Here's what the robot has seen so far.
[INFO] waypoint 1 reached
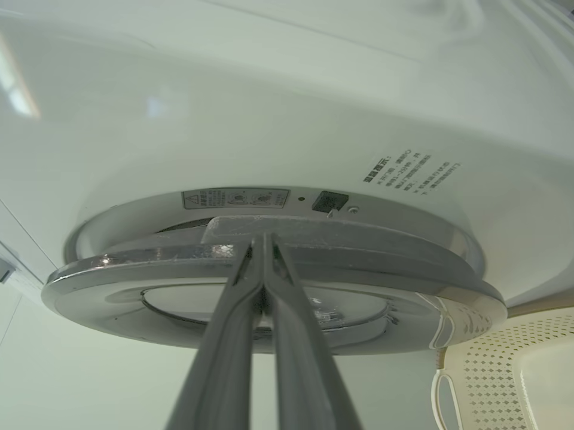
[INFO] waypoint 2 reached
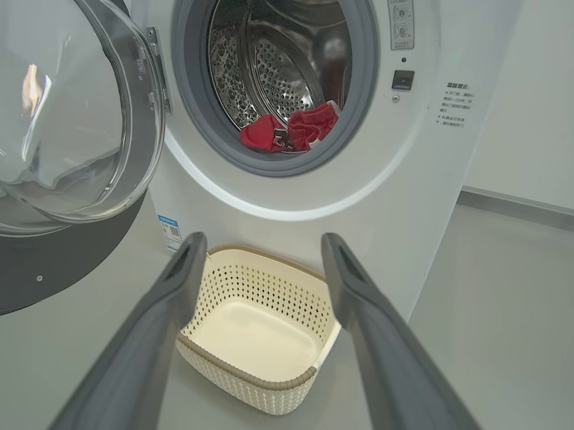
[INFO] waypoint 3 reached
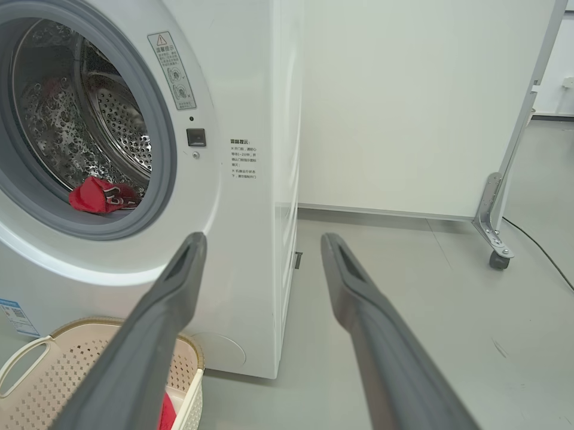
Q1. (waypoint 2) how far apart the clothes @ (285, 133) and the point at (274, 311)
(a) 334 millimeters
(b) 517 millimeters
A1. (a) 334 millimeters

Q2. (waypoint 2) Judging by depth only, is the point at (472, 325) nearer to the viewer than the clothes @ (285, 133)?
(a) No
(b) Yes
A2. (a) No

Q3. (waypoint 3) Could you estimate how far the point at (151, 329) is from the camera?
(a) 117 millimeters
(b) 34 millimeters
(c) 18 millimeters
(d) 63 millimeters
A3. (d) 63 millimeters

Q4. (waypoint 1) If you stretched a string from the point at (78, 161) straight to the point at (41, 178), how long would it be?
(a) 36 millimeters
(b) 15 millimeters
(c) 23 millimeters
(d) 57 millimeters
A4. (a) 36 millimeters

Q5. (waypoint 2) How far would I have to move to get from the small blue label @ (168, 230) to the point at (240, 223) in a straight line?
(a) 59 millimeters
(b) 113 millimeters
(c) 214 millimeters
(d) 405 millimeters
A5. (c) 214 millimeters

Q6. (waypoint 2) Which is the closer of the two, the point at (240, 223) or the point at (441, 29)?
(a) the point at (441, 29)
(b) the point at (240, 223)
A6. (a) the point at (441, 29)

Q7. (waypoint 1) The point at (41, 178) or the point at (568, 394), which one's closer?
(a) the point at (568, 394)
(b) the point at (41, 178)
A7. (b) the point at (41, 178)

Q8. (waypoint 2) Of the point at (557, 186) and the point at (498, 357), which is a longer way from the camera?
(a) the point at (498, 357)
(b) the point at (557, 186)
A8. (b) the point at (557, 186)

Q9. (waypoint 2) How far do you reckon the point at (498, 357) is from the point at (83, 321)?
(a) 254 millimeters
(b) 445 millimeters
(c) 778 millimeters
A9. (c) 778 millimeters

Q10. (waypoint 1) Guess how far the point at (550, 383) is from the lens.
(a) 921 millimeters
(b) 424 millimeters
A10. (b) 424 millimeters

